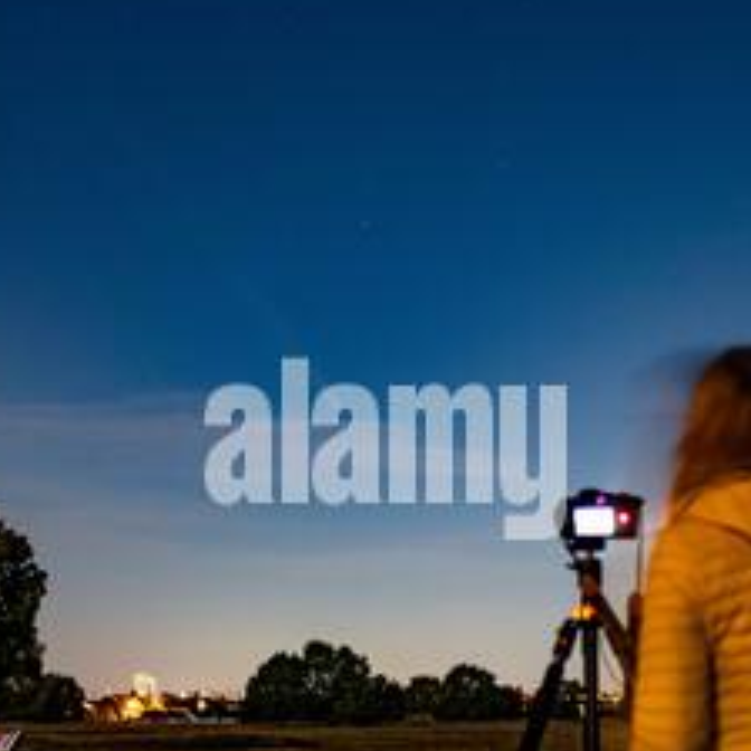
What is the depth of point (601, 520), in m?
4.625
